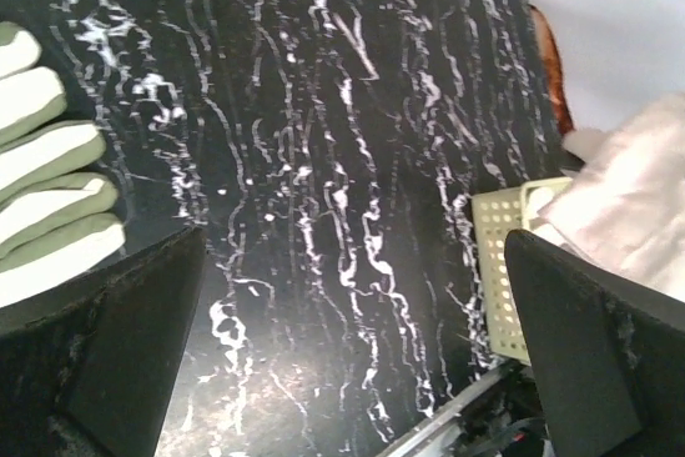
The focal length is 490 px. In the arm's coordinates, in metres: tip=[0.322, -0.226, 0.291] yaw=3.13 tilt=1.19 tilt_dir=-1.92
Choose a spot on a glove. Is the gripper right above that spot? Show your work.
Glove: at (40, 229)
Going straight down, the gripper lands at: (123, 257)
Offset right in the image ≈ -0.055 m
Offset up in the image ≈ 0.017 m
Image right, in the arm's axes = (cos(yaw), sin(yaw)) = (cos(3.13), sin(3.13)) = (-1.000, 0.012)
Image up, in the arm's axes = (-sin(yaw), cos(yaw)) = (-0.012, -1.000)
Move = offset right · image right + offset up · image up = -0.055 · (-1.000, 0.012) + 0.017 · (-0.012, -1.000) = (0.055, -0.018) m
Target = tip + move = (0.322, -0.226) + (0.055, -0.018) = (0.377, -0.244) m
Distance to move = √(0.055² + (-0.018)²) = 0.058 m
Lined up (within 0.02 m)? 0.058 ≥ 0.02, so no
